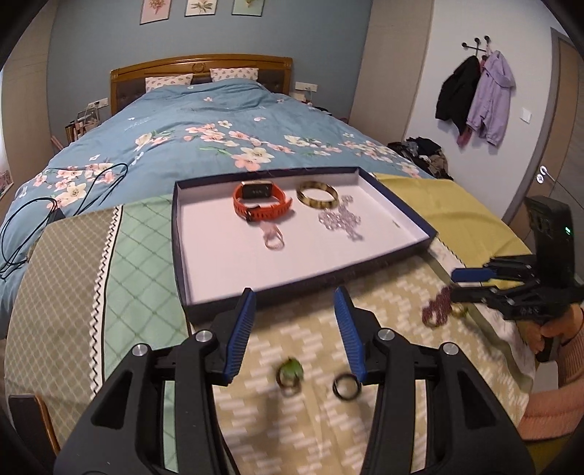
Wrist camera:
[INFO] the spot at pixel (180, 170) depth (cm): 44.2
[INFO] the spot at pixel (180, 170) to the spot at pixel (470, 167) straight line (cm): 182.9
[INFO] nearer item, the spot at pixel (360, 80) vs the spot at pixel (470, 167): spot at pixel (470, 167)
